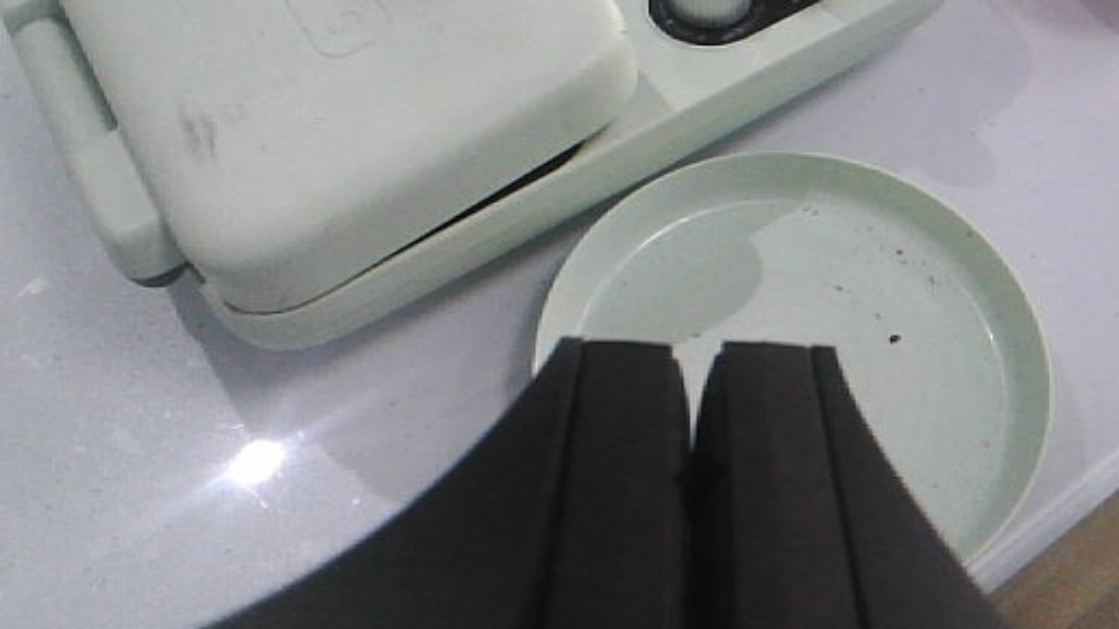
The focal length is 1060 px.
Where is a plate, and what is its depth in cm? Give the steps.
Position in the image: (806, 249)
Endpoints: (603, 218), (1046, 421)
Size in the image = √((1046 − 603)² + (421 − 218)²) = 487 px
Physical size ≈ 18.0 cm
Distance = focal length × physical size ÷ size in the image = 1060 × 18.0 ÷ 487 = 39.2 cm
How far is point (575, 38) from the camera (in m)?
0.36
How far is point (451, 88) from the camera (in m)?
0.36
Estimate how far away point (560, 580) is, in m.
0.08
